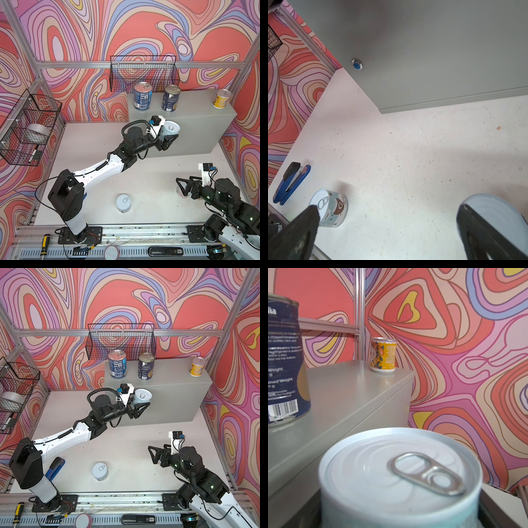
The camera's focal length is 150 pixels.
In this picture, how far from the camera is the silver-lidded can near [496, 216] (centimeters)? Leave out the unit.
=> 19.0
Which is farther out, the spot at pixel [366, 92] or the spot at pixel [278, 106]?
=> spot at pixel [278, 106]
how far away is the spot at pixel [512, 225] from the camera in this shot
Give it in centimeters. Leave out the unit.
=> 18.0
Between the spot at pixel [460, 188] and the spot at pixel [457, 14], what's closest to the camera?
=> spot at pixel [457, 14]
